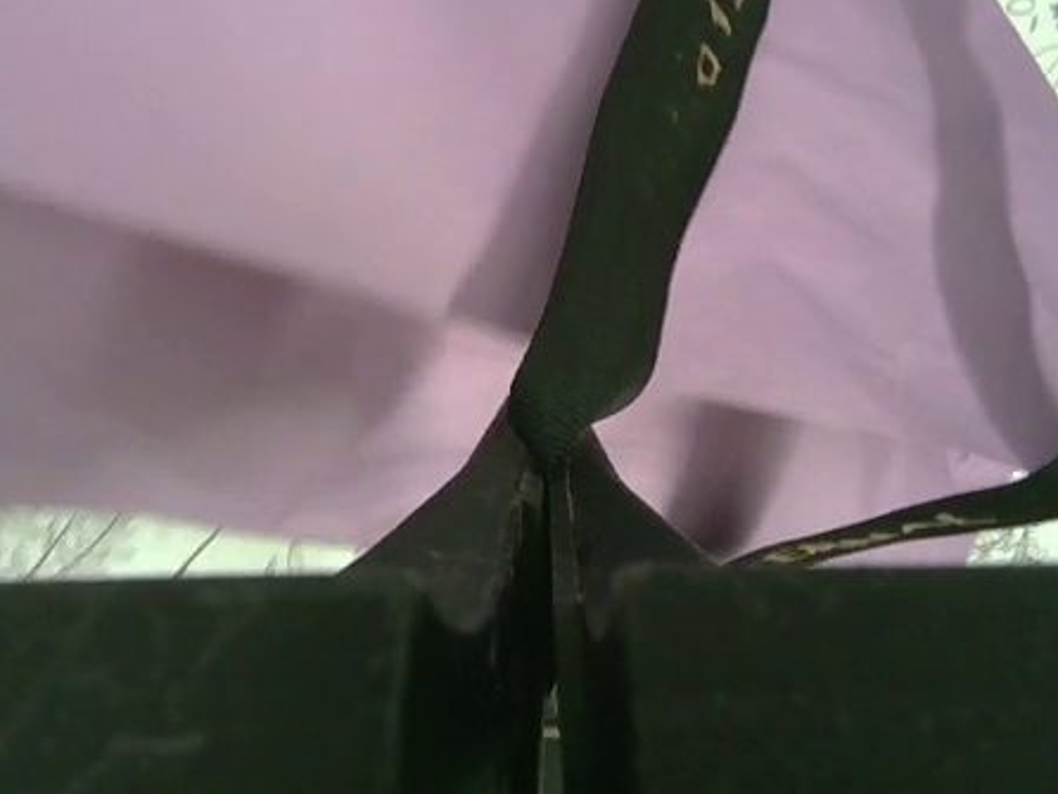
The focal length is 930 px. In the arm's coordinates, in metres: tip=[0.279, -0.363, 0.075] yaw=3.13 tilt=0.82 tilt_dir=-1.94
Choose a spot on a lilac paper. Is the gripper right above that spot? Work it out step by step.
Lilac paper: pixel (255, 15)
Where the gripper would land: (470, 369)
Error right in the picture ≈ -0.043 m
Error up in the picture ≈ 0.063 m
Picture right, in the arm's axes = (cos(yaw), sin(yaw)) = (cos(3.13), sin(3.13)) = (-1.000, 0.012)
Picture up, in the arm's axes = (-sin(yaw), cos(yaw)) = (-0.012, -1.000)
Move = error right × picture right + error up × picture up = -0.043 × (-1.000, 0.012) + 0.063 × (-0.012, -1.000) = (0.042, -0.064) m
New position = tip + move = (0.279, -0.363) + (0.042, -0.064) = (0.321, -0.427) m
Length of the move = √(0.042² + (-0.064)²) = 0.077 m
Lined up (within 0.02 m)? 0.077 ≥ 0.02, so no
